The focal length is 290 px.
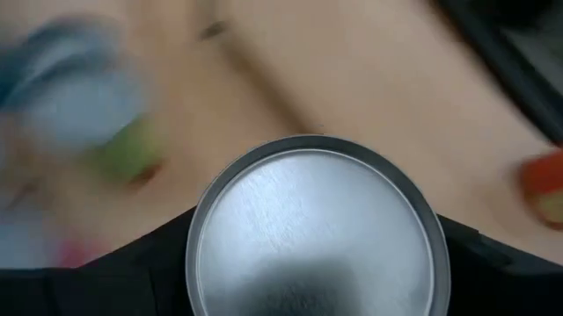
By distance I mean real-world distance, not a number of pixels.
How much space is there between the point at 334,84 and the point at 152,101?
0.17m

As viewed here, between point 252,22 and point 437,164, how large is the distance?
21.5 centimetres

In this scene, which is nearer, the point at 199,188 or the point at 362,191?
the point at 362,191

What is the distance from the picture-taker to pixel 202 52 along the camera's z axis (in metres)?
0.30

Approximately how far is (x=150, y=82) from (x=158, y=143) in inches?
2.67

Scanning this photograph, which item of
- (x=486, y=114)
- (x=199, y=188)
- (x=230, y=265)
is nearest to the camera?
(x=230, y=265)

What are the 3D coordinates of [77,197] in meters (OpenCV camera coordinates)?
(-0.156, 0.029, 0.219)

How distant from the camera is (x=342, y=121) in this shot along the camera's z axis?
244mm

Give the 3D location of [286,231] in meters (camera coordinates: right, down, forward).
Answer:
(0.002, 0.019, 0.075)

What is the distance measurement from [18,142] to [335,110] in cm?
26.1

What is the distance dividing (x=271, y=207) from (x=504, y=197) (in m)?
0.26

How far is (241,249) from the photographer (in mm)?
72

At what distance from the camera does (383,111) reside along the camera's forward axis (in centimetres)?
25.8

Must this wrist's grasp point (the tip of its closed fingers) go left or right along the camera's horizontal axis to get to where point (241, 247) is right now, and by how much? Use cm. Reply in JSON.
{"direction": "left", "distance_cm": 2.0}

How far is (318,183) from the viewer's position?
8.0cm

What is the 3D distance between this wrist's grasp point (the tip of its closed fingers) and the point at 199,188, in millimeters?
153

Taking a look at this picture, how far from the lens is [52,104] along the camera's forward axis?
165 millimetres

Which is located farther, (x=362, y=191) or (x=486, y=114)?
(x=486, y=114)

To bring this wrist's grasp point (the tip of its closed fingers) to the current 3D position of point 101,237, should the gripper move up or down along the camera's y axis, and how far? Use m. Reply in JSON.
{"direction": "down", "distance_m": 0.040}

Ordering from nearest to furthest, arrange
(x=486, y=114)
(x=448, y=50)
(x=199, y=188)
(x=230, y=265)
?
1. (x=230, y=265)
2. (x=199, y=188)
3. (x=486, y=114)
4. (x=448, y=50)

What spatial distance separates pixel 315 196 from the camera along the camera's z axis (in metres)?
0.08

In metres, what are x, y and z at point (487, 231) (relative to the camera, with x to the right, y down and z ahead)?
(0.168, 0.058, 0.228)

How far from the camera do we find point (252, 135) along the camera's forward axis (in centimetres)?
27.2

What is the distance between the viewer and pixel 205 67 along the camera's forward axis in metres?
0.30

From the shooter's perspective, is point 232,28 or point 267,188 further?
point 232,28

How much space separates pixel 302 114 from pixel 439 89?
0.519ft

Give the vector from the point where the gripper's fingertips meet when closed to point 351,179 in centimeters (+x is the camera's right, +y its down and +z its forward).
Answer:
(1.0, -1.3, -2.9)
